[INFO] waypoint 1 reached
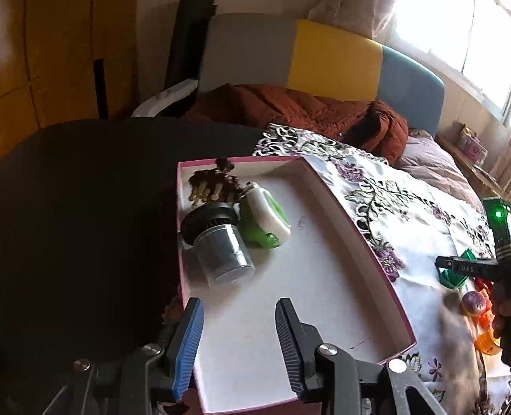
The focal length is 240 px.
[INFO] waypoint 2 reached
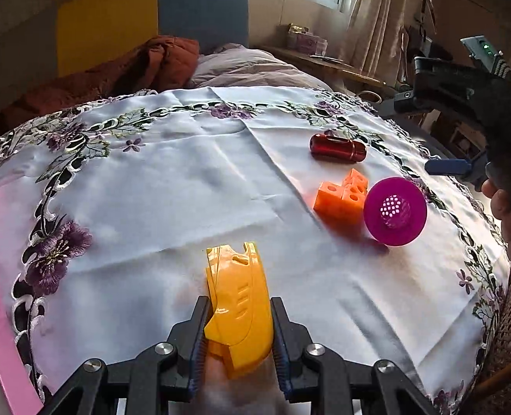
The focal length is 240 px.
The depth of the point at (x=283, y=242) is 0.159 m.
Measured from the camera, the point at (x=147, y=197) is 0.169 m away.
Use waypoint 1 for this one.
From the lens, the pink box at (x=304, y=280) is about 0.225 m away.
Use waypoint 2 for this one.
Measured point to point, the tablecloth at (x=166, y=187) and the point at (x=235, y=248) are 0.078 m apart.
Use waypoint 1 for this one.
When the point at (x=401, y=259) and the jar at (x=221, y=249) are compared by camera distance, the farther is the point at (x=401, y=259).
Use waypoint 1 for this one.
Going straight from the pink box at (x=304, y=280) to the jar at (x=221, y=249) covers 0.091 m.
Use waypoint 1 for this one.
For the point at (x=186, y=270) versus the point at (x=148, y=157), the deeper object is the point at (x=148, y=157).
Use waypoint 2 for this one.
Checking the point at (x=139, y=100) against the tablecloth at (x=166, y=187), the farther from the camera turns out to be the point at (x=139, y=100).
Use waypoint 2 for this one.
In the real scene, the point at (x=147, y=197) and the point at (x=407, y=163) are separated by 0.357 m, point to point.
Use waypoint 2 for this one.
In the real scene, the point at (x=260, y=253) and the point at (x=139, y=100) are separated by 0.323 m, point to point.
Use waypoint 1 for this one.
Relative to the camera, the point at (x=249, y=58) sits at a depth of 0.852 m.
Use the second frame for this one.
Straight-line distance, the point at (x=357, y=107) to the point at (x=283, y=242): 0.467 m.
